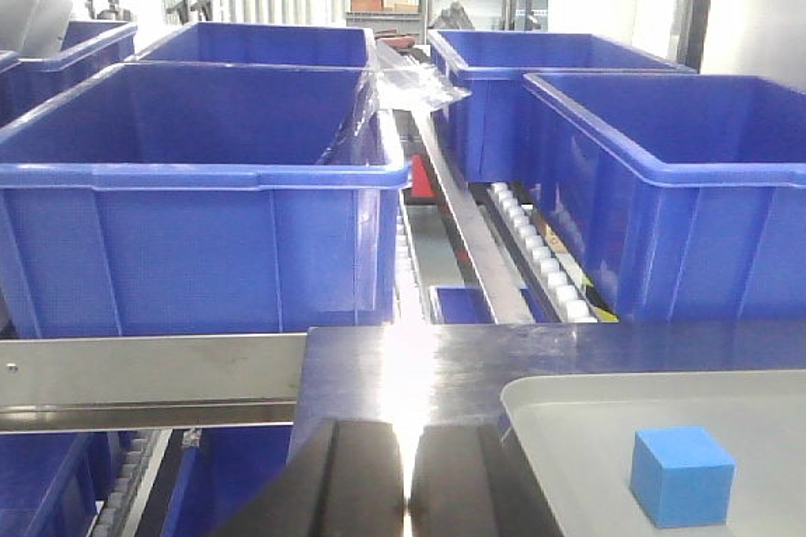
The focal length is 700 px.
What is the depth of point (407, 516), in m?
0.10
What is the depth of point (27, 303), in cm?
56.1
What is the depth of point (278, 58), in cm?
119.3
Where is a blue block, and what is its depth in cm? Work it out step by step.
Position in the image: (679, 476)
Edge pixels: (631, 477), (733, 477)
Apparent size = 733 − 631 = 102 px
Physical size ≈ 4.7 cm
Depth = focal length × physical size / apparent size = 700 × 4.7 / 102 = 32.3 cm
